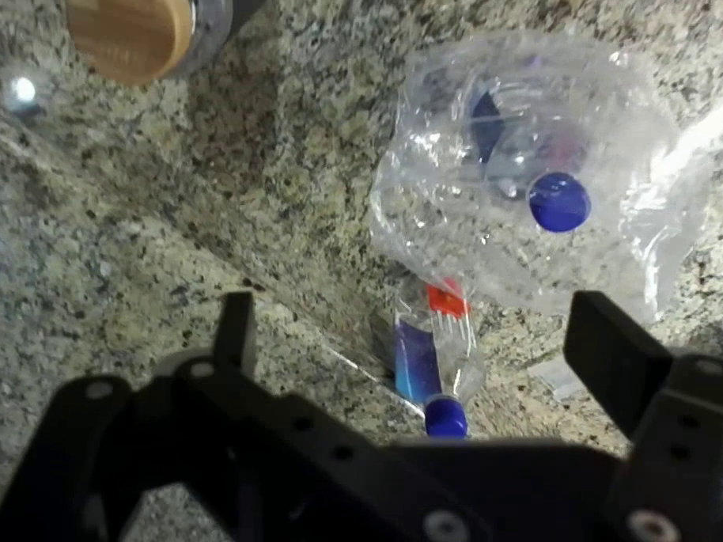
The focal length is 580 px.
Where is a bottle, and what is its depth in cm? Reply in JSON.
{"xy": [438, 361], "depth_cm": 54.4}
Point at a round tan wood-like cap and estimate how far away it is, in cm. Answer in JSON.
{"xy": [129, 6], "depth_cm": 24.0}
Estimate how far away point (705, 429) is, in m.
0.091
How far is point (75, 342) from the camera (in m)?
0.496
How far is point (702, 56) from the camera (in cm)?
43.7
